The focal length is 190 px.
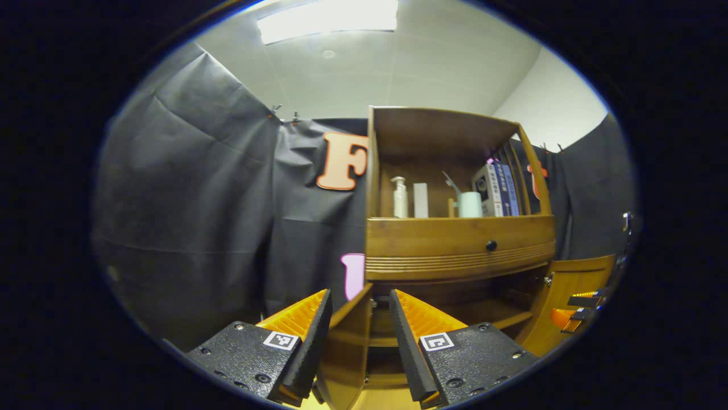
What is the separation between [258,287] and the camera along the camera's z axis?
515mm

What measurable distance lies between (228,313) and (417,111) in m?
0.973

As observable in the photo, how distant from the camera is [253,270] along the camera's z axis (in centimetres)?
49.1

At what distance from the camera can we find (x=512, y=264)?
0.304 meters

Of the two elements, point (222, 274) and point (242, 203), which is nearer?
point (222, 274)

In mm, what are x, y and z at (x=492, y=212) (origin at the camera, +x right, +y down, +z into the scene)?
(470, 17, 539)

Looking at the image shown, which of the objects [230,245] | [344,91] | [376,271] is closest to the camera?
[376,271]

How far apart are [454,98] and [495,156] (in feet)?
2.463

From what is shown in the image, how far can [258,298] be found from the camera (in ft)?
1.653

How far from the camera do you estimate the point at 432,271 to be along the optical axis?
33.1 cm

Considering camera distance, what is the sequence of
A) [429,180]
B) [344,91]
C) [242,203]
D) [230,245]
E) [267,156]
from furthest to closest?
1. [344,91]
2. [429,180]
3. [267,156]
4. [242,203]
5. [230,245]

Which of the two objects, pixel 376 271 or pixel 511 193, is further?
pixel 511 193

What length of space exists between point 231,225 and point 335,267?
437 millimetres

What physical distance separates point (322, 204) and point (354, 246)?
0.792ft

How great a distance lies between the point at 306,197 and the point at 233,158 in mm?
360

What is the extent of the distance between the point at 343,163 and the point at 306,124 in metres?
0.355

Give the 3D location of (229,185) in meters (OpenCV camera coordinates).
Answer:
(-0.413, -0.078, 0.450)

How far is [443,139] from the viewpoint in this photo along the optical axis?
662 millimetres

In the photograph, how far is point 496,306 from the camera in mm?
470

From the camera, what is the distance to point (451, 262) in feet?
1.090

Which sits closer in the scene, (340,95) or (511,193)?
(511,193)

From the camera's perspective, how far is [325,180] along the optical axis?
0.797 metres

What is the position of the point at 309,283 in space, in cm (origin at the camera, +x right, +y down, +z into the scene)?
(-20.7, 33.1, 63.1)
